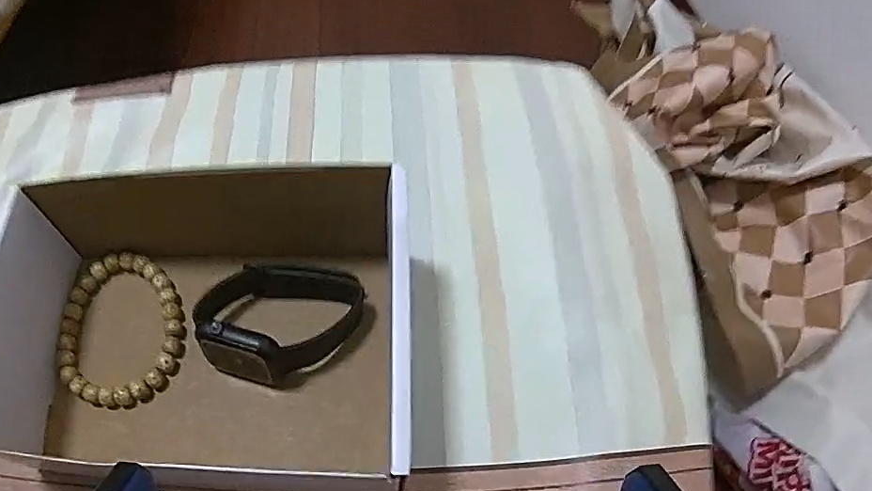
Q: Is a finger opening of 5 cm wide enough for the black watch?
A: No.
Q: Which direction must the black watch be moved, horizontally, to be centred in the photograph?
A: Right.
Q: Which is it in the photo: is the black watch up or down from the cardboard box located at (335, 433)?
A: Up.
